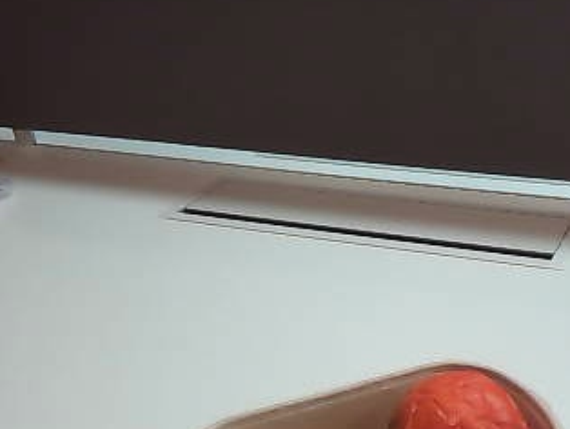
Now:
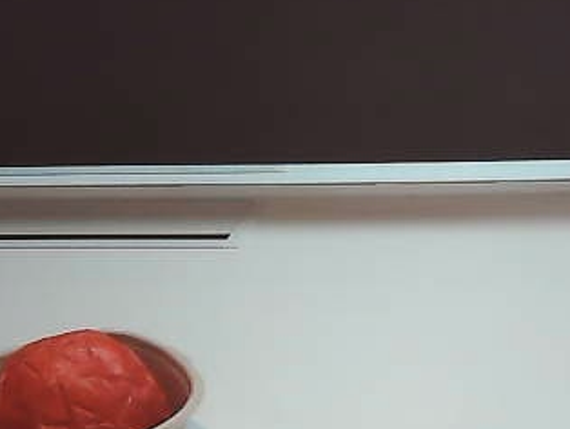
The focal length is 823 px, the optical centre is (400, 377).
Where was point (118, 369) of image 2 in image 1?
[505, 417]
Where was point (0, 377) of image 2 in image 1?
[411, 407]
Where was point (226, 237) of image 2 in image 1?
[550, 257]
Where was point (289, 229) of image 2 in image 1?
out of view
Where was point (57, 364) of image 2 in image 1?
[459, 406]
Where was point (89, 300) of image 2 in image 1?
[434, 309]
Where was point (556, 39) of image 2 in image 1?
out of view
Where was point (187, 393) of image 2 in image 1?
out of view
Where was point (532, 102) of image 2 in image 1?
out of view
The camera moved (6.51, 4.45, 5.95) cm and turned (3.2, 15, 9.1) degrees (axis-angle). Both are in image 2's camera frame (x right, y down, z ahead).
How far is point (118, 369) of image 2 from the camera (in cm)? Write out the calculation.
In image 1: (505, 417)
Lens distortion: small
Without the rotation = (505, 417) rotated by (-3.2, -15, -9.1) degrees = (298, 463)
Shift in x = 298 - 118 = 180 px
Pixels from centre = 298 - 400 = -102 px
Depth = (focal length * move right - pixels from centre * move ahead) / shift = (823 * 6.51 - (-102) * 5.95) / 180 = (5357.73 - (-606.9)) / 180 = 5964.63 / 180 = 33.1 cm
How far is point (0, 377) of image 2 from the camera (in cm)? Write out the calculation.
In image 1: (411, 407)
Lens distortion: small
Without the rotation = (411, 407) rotated by (-3.2, -15, -9.1) degrees = (200, 470)
Shift in x = 200 - 0 = 200 px
Pixels from centre = 200 - 400 = -200 px
Depth = (focal length * move right - pixels from centre * move ahead) / shift = (823 * 6.51 - (-200) * 5.95) / 200 = (5357.73 - (-1190)) / 200 = 6547.73 / 200 = 32.7 cm
